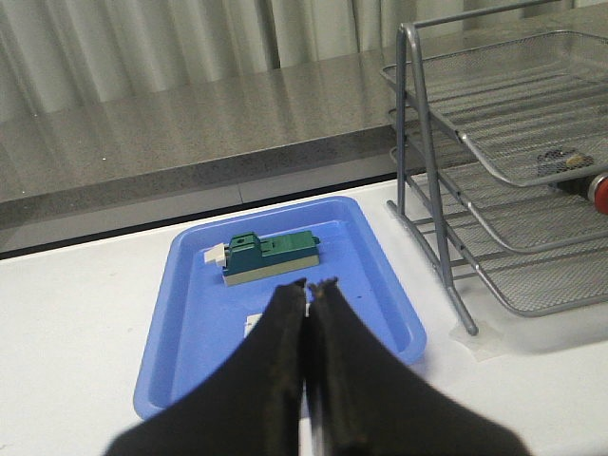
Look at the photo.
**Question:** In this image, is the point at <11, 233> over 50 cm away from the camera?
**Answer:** Yes

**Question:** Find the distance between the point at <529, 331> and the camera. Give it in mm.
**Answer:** 431 mm

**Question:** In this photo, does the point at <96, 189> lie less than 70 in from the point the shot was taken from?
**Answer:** Yes

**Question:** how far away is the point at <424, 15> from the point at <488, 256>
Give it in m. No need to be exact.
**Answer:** 0.90 m

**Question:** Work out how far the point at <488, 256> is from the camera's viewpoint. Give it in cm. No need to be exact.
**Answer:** 51 cm

